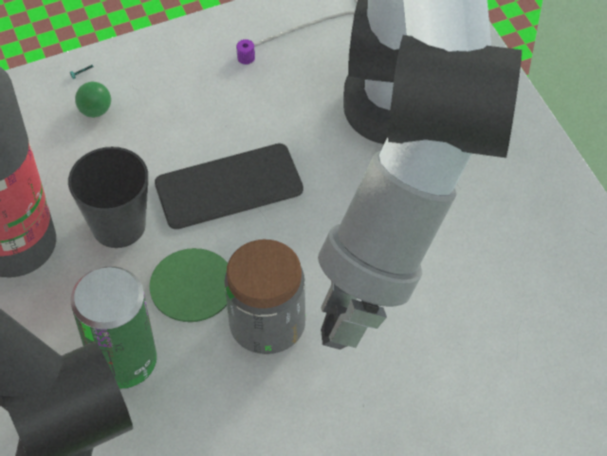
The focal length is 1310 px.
Q1. Would the jar seen at column 266, row 296 be more than 0.5 metres from the camera in this shot? Return a boolean.
A1. true

Q2. Tell me how far it is between the coaster seen at column 190, row 285 and the jar seen at column 266, row 296.
A2. approximately 0.15 metres

Q3. How far away does the coaster seen at column 190, row 285 sit from the point where this was shot?
A3. approximately 1.33 metres

